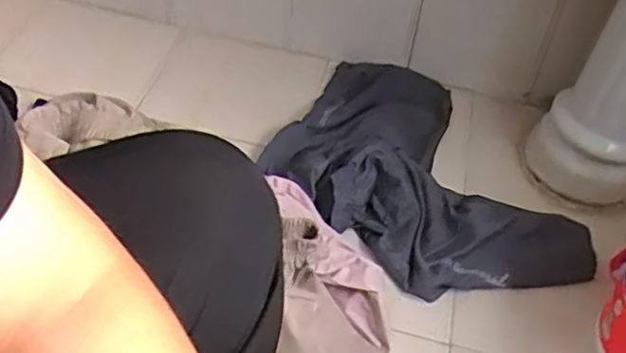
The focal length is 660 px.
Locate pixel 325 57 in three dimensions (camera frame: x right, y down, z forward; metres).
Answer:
(0.027, -0.249, 1.380)

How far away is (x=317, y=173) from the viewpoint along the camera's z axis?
104.4 centimetres

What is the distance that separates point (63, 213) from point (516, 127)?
117.1cm

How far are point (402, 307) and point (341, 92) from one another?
0.491 metres

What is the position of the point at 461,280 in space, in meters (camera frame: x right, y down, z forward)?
(0.220, 0.154, 0.980)

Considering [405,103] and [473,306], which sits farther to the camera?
[405,103]

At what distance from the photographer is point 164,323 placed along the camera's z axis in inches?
13.05

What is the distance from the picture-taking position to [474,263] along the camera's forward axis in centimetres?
98.9

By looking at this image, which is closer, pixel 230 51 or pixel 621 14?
pixel 621 14

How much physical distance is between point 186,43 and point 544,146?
73.9cm

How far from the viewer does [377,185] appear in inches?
41.20

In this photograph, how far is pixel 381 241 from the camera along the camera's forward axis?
1008 mm

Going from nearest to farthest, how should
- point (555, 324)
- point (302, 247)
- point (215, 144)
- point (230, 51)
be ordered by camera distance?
point (215, 144), point (302, 247), point (555, 324), point (230, 51)

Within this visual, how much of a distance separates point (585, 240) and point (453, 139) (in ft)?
1.177

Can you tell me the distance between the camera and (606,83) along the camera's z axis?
1.081m

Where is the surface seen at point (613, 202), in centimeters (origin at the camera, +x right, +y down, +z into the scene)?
(52.6, 4.6, 115.8)

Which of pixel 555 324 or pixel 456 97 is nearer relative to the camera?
pixel 555 324

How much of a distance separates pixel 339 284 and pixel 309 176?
234 millimetres

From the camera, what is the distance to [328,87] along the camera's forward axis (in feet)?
4.281

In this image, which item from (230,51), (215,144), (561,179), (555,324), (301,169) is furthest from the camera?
(230,51)

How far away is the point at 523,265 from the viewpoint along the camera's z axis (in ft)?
3.293

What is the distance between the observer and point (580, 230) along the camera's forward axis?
1067 mm

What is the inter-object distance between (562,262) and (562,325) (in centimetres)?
10.7
